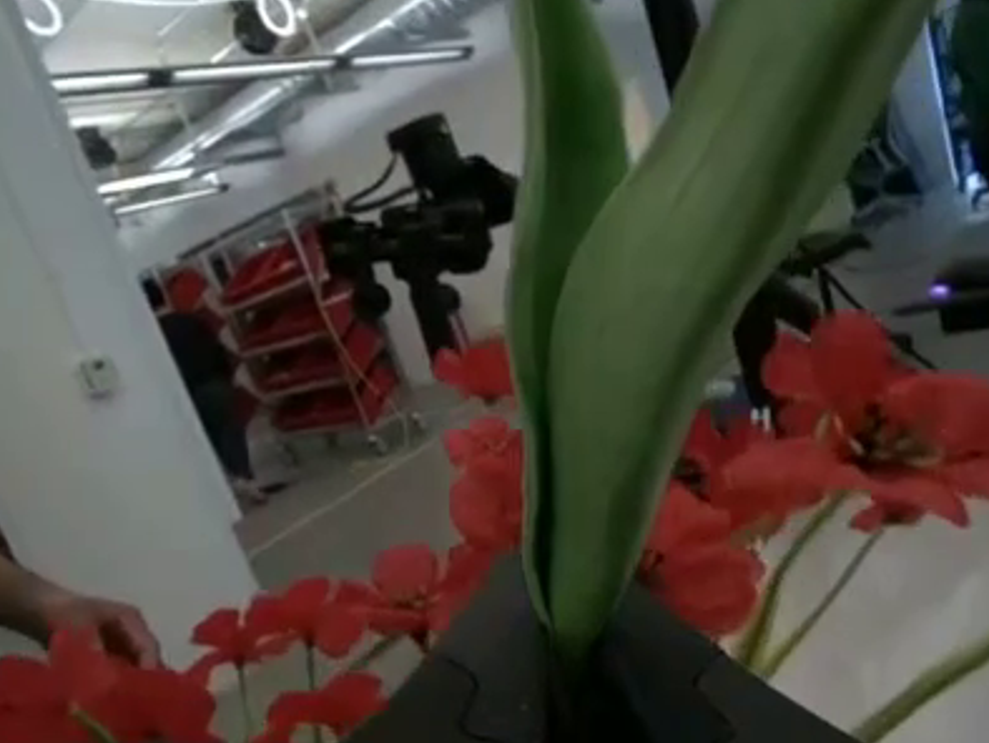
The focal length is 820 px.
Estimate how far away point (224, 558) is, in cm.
279.1
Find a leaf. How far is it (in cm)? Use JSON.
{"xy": [801, 51], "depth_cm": 6.7}
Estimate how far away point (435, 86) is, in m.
5.549
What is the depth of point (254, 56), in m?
5.285
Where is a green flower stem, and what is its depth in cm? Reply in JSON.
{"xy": [889, 724], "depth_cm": 51.0}
